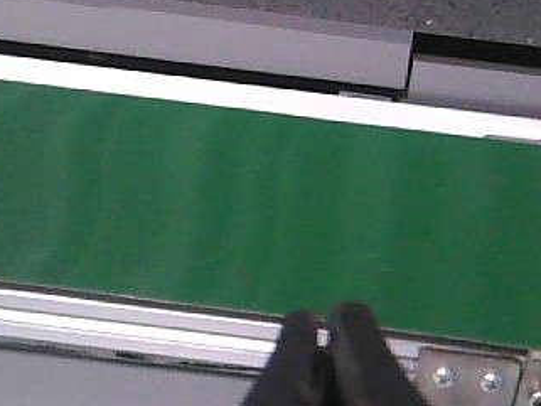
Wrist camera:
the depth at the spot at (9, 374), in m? 0.354m
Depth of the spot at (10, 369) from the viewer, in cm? 35.7cm
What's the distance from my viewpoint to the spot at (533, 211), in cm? 34.9cm
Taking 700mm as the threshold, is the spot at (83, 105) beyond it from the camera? no
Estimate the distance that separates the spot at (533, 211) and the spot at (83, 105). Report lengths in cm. 21.5cm
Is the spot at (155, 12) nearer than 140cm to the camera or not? yes
